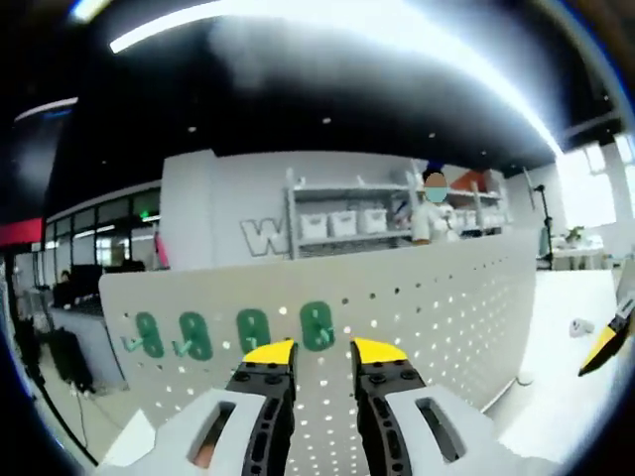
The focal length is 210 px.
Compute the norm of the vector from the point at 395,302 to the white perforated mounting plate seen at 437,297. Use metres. around 0.06m
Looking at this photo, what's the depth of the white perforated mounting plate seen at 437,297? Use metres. around 0.19m
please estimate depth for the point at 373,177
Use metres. around 3.01m
